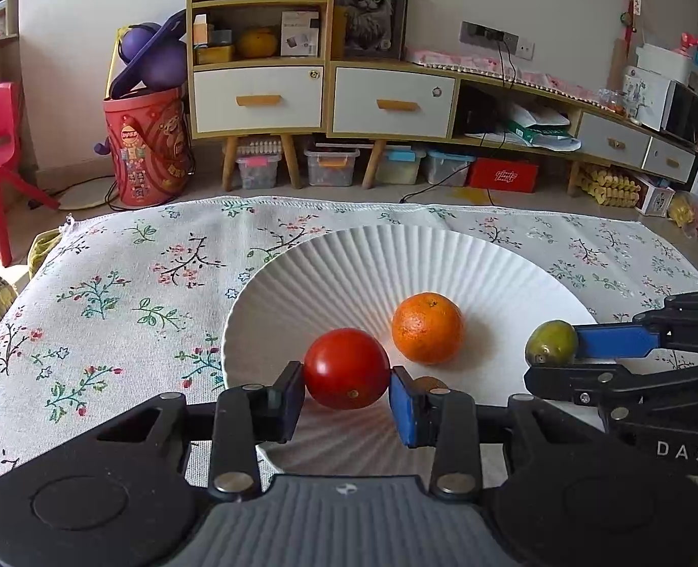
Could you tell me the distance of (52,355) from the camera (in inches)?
7.13

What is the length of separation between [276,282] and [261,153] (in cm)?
98.0

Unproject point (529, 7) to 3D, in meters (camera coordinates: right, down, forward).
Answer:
(0.709, -1.081, 1.058)

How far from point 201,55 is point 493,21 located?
1046 mm

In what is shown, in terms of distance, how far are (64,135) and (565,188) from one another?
2.030 m

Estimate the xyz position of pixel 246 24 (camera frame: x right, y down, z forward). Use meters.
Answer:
(-0.315, -0.799, 0.934)

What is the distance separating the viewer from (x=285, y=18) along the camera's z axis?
3.004 ft

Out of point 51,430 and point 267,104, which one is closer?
point 51,430

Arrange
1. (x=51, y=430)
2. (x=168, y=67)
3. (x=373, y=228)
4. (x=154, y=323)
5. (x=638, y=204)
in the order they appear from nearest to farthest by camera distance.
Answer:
(x=51, y=430)
(x=154, y=323)
(x=373, y=228)
(x=168, y=67)
(x=638, y=204)

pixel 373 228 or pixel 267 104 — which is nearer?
pixel 373 228

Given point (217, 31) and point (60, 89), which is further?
point (60, 89)

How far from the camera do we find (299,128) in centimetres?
102.0

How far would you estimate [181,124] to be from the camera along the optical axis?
100.7 cm

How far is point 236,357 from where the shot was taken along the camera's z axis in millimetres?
163

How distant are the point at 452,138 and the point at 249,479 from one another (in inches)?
47.44

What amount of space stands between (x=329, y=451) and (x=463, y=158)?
1227 millimetres

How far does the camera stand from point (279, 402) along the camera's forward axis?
4.21 inches

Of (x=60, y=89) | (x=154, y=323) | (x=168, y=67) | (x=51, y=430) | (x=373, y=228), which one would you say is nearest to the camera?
(x=51, y=430)

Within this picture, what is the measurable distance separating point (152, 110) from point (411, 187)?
2.824 feet

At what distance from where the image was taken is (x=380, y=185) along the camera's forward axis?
1.221 m

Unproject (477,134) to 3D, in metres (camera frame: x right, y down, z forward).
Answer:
(0.425, -0.492, 1.130)

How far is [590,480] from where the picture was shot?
0.053 m

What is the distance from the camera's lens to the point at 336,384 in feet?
0.456
